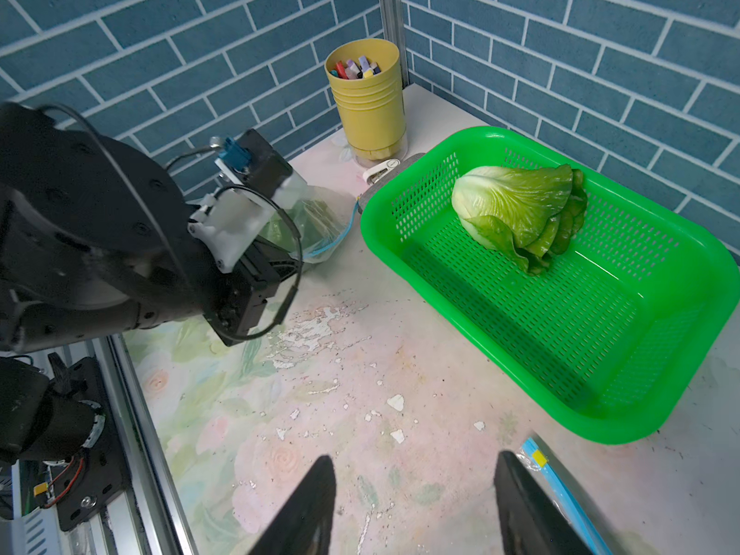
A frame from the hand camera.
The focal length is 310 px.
The side-to-side move that centers the gripper on the green basket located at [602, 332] is 244 mm right.
Looking down the gripper's axis, the fingertips are behind the green basket by 270 mm.
